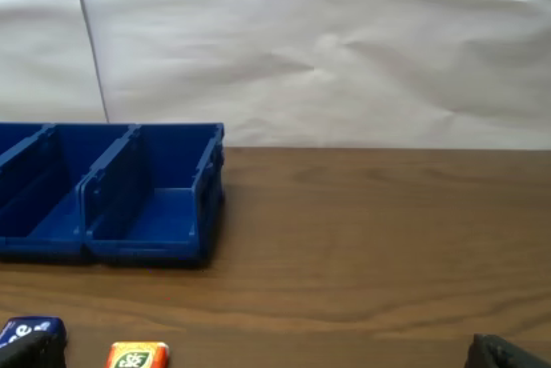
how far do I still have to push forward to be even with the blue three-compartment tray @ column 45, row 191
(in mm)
333 mm
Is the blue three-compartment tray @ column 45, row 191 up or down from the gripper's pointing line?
down
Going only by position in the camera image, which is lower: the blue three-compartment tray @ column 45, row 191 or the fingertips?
the fingertips
